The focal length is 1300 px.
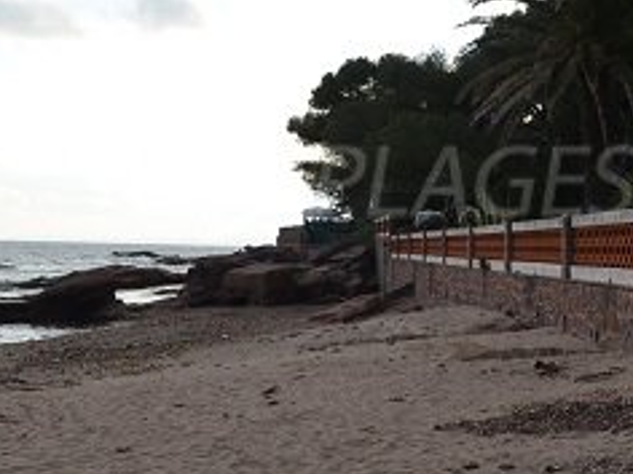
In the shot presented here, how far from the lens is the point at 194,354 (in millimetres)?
23141

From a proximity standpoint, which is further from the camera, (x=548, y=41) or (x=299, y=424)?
(x=548, y=41)

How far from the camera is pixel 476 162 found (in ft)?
150

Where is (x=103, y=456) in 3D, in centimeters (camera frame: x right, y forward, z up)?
(-165, 1004, -170)

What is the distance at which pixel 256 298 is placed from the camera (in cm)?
3931

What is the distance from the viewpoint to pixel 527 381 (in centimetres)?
1271

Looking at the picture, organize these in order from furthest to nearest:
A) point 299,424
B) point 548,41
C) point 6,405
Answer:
point 548,41
point 6,405
point 299,424

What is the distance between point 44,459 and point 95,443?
744mm

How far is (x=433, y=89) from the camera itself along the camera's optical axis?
54.1m

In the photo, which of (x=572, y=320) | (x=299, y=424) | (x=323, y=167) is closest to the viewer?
(x=299, y=424)

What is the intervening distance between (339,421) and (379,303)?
1971cm

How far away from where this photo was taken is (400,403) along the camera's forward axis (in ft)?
39.4

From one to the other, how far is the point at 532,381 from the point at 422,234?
69.2 ft

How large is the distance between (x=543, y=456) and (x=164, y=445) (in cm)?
323

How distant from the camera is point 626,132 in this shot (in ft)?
116

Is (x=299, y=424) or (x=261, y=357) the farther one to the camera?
(x=261, y=357)

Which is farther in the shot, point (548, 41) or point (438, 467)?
point (548, 41)

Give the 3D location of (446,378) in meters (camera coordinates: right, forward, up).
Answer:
(1.34, 13.41, -1.47)

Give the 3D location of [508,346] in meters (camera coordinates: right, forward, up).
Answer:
(2.33, 15.77, -1.34)

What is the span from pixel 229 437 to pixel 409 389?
2.79 m

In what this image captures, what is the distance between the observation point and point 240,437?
10.6m

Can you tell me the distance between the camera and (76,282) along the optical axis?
41.6 meters

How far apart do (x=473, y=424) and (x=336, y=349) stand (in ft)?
26.7
